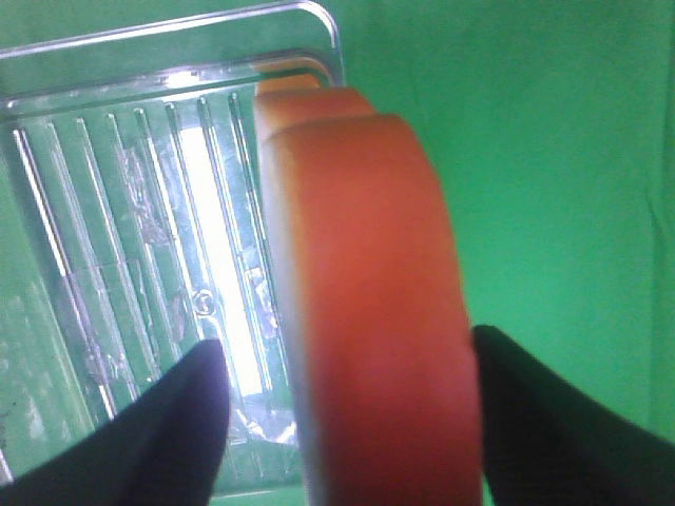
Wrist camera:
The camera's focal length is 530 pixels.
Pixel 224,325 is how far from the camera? 0.214 metres
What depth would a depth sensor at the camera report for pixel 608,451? 0.071 metres
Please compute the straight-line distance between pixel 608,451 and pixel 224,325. 0.165 metres
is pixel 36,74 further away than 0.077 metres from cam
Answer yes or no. yes
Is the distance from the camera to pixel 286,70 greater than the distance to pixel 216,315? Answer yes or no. no
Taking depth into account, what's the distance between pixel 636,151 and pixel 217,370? 0.166 metres
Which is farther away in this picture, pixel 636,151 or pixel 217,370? pixel 636,151
